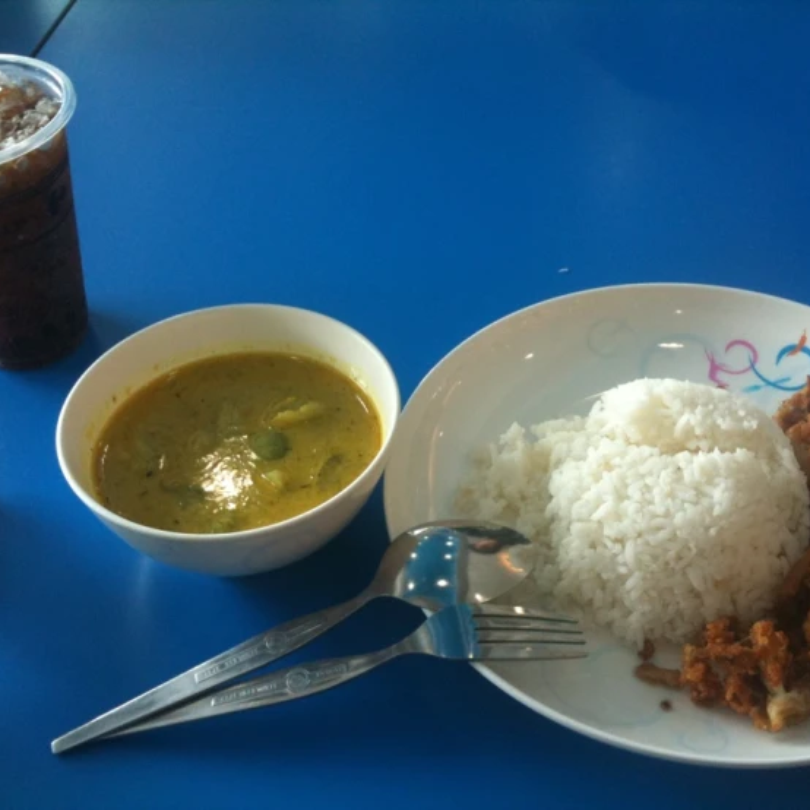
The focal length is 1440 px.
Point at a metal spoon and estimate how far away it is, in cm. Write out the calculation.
Position in the image: (402, 578)
Edge pixels: (51, 744), (525, 538)
Size in pixels = sqrt((525 - 51)^2 + (744 - 538)^2) = 517 px
Physical size ≈ 18.1 cm
Depth = focal length * physical size / size in pixels = 1440 * 18.1 / 517 = 50.4 cm
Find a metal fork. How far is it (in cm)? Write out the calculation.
Position in the image: (426, 641)
Edge pixels: (106, 737), (570, 619)
Size in pixels = sqrt((570 - 106)^2 + (737 - 619)^2) = 479 px
Physical size ≈ 16.1 cm
Depth = focal length * physical size / size in pixels = 1440 * 16.1 / 479 = 48.4 cm
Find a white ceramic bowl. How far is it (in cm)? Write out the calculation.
Position in the image: (201, 345)
Edge pixels: (57, 451), (396, 398)
Size in pixels = sqrt((396 - 57)^2 + (451 - 398)^2) = 343 px
Physical size ≈ 12.6 cm
Depth = focal length * physical size / size in pixels = 1440 * 12.6 / 343 = 52.9 cm
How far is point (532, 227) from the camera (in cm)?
69.8
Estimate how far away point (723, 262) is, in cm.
67.4
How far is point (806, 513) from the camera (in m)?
0.533
